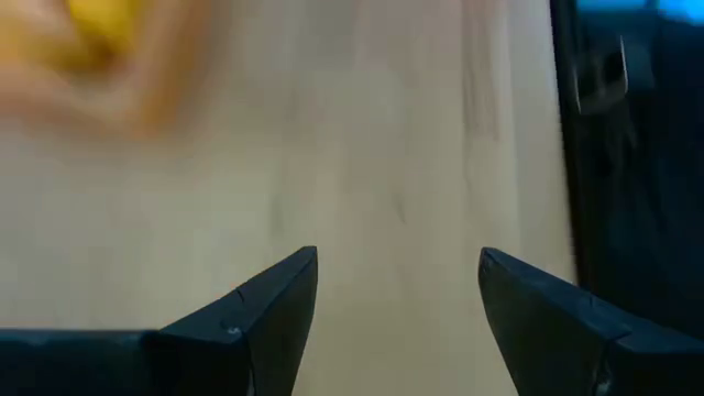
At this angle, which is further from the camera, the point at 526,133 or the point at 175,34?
the point at 526,133

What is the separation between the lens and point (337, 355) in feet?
0.758

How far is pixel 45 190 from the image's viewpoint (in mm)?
220

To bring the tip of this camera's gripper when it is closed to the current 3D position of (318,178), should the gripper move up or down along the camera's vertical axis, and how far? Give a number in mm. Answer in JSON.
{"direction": "up", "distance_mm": 36}

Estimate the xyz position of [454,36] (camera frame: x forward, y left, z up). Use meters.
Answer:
(0.315, -0.089, 0.147)

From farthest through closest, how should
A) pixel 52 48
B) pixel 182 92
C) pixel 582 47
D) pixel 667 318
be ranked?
1. pixel 582 47
2. pixel 667 318
3. pixel 182 92
4. pixel 52 48

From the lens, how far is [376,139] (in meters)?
0.274

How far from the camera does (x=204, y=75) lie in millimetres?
259

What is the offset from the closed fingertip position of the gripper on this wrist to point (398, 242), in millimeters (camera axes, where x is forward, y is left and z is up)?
(149, -21, -10)

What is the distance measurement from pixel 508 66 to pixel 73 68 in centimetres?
32.9

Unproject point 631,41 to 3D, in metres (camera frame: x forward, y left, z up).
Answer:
(0.322, -0.254, 0.147)

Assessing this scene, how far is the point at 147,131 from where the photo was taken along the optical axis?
0.241 metres

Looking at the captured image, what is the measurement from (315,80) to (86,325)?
22.0 cm

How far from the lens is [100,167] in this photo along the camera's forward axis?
0.229 meters

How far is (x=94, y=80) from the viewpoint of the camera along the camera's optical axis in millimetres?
230

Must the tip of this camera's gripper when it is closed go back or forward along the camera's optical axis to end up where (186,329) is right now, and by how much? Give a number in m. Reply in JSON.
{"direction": "back", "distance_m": 0.051}

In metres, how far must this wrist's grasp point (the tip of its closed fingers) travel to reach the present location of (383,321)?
0.147

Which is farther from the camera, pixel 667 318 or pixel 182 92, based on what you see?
pixel 667 318

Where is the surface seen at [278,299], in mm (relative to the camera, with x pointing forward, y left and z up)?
(71, 15, -20)

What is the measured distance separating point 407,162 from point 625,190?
0.192m

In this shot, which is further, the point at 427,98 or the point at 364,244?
the point at 427,98

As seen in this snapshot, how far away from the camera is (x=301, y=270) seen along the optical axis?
3.39 inches

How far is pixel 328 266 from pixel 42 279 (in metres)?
0.170

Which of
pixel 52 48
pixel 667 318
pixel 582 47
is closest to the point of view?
pixel 52 48

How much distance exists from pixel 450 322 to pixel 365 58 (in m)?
0.214

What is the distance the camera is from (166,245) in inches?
8.90

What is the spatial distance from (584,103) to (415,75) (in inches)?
5.97
